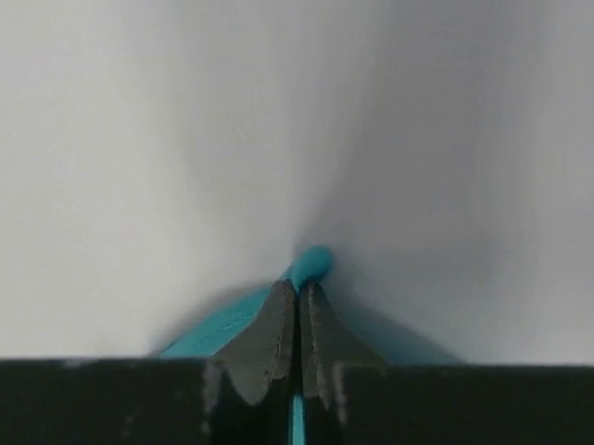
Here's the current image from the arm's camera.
Let me know how far beyond the surface at (514, 65) the surface at (15, 230) sits along the viewing direction. Measure in cm. Format: JSON
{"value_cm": 10}

Let me know how far beyond the surface at (559, 110) the surface at (27, 293) sits along the viewing direction. Measure in cm. Format: JSON
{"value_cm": 12}

Guess how far the surface at (514, 160) is from the lens. Measure in cm. Format: JSON
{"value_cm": 11}

Estimate how far from the lens the surface at (547, 179) is. Measure in cm. Format: JSON
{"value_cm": 11}

Is the gap between the camera and the surface at (215, 10) smaller than 30 centimeters? Format: JSON
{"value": true}

What is the distance between the surface at (514, 160) and the surface at (15, 230), measured point to point? Measure in cm. Format: JSON
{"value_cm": 17}

dist the surface at (215, 10) to the surface at (559, 110)? Measure in cm. Format: JSON
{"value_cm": 8}

